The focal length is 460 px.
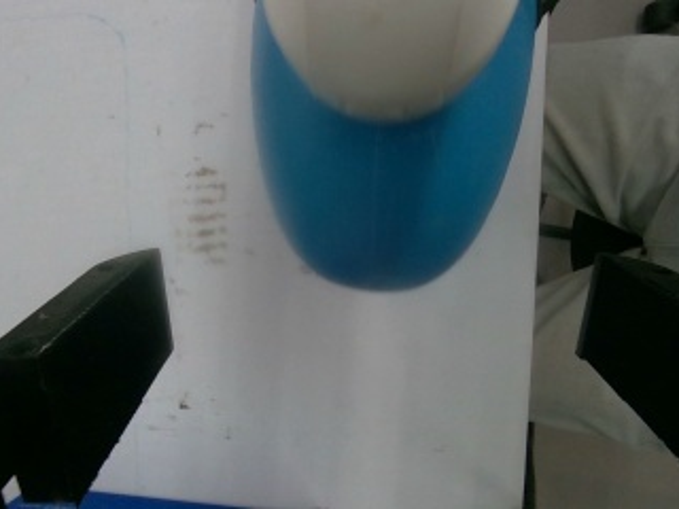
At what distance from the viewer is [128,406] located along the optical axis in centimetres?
8.3

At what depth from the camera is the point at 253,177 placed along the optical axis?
33.6 centimetres

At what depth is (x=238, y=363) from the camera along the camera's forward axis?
1.136 feet

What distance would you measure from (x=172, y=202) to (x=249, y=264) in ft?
0.244

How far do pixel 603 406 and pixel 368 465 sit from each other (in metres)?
0.261

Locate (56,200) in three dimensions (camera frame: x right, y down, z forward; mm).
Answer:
(-221, -42, 351)

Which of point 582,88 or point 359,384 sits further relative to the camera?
point 582,88

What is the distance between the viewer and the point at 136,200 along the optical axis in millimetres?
345

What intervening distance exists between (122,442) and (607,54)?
1.749 ft

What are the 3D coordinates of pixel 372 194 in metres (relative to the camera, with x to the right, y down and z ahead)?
(0.006, -0.010, 0.079)

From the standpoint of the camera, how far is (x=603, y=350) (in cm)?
9.1

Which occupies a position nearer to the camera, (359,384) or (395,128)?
(395,128)

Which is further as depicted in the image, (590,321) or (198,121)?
(198,121)

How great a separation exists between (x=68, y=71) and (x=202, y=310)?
21.0 cm

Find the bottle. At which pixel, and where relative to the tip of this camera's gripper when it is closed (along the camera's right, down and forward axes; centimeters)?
(387, 200), offset (0.2, -1.7, -3.3)

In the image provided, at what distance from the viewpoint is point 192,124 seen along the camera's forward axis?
1.107 ft

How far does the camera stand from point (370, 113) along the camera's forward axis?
63mm

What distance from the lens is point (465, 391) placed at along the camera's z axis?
1.092 feet
